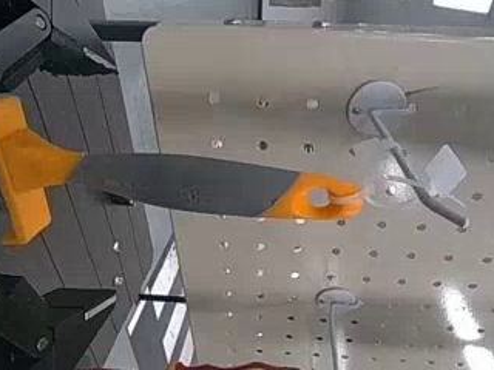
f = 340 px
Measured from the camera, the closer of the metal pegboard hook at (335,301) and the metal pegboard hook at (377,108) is the metal pegboard hook at (377,108).
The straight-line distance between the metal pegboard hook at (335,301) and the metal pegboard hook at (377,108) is 172 mm.
